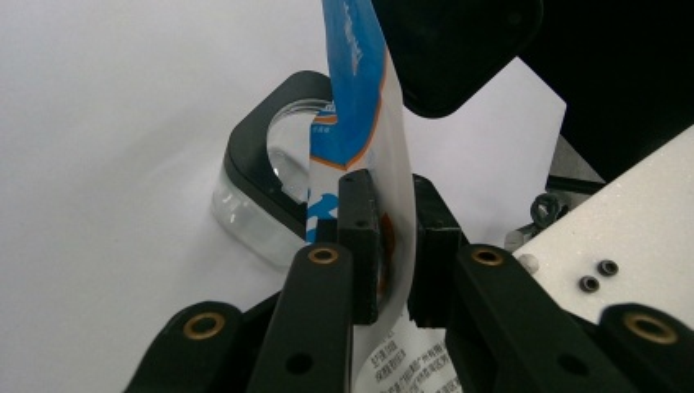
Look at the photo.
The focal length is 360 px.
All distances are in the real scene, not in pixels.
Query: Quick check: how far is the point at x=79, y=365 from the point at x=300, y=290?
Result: 16 cm.
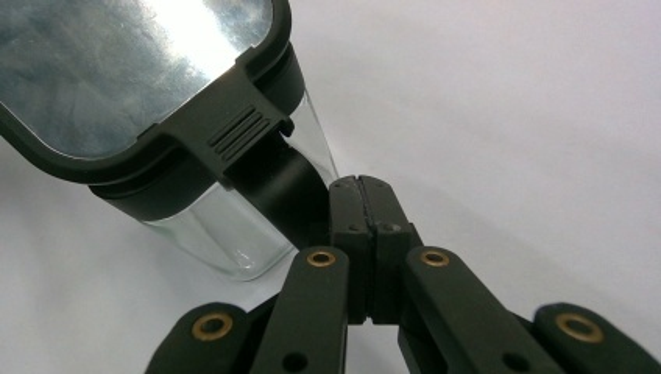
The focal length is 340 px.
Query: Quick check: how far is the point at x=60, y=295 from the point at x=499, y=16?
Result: 30 cm.
